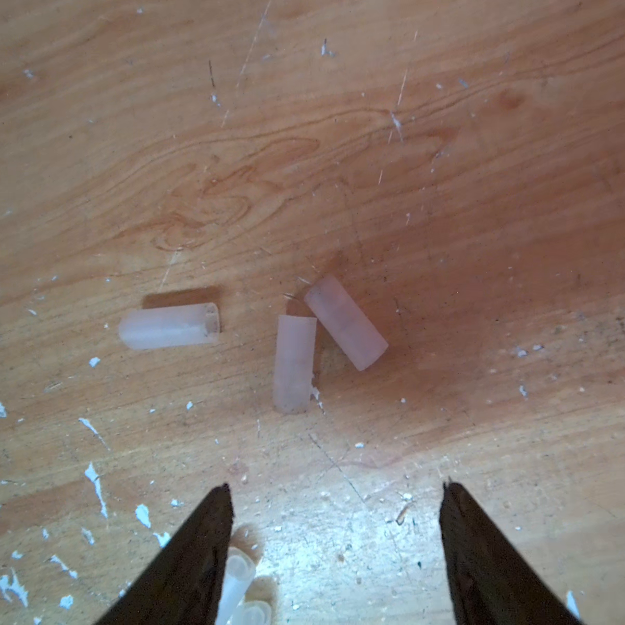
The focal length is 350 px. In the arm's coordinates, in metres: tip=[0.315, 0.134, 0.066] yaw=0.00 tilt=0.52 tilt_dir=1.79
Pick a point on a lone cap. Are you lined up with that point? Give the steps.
Lone cap: pixel (171, 326)
Spot straight below the gripper: (349, 436)
Offset right in the picture ≈ -0.071 m
Offset up in the picture ≈ 0.043 m
Picture right, in the arm's axes = (cos(yaw), sin(yaw)) = (cos(0.00), sin(0.00)) = (1.000, 0.000)
Picture up, in the arm's axes = (-sin(yaw), cos(yaw)) = (0.000, 1.000)
Move = offset right × picture right + offset up × picture up = -0.071 × (1.000, 0.000) + 0.043 × (0.000, 1.000) = (-0.071, 0.043) m
Goal = tip + move = (0.315, 0.134) + (-0.071, 0.043) = (0.244, 0.177) m
Length of the move = √((-0.071)² + 0.043²) = 0.083 m
Lined up (within 0.02 m)? 0.083 ≥ 0.02, so no
